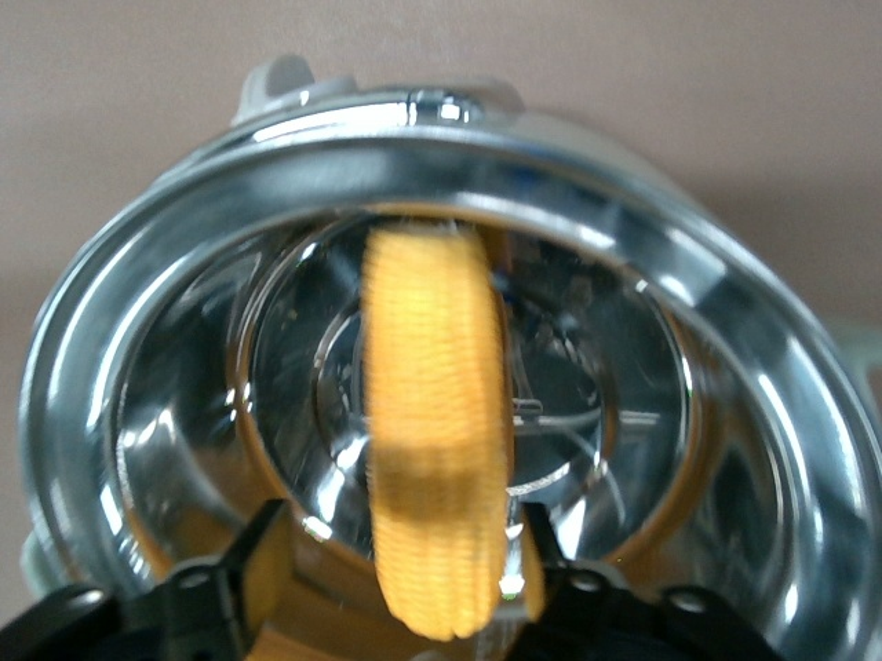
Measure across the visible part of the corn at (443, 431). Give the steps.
Physical size ≈ 4.2 cm
Opposite edges: (371, 434), (508, 430)
Size in pixels = √((508 − 371)² + (434 − 430)²) = 137 px
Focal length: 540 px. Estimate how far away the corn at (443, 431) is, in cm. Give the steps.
Distance = focal length × physical size ÷ size in pixels = 540 × 4.2 ÷ 137 = 16.6 cm
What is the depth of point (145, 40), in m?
0.237
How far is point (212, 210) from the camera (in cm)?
12.8
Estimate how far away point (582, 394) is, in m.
0.222
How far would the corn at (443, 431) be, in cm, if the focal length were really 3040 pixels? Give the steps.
Distance = focal length × physical size ÷ size in pixels = 3040 × 4.2 ÷ 137 = 93.2 cm
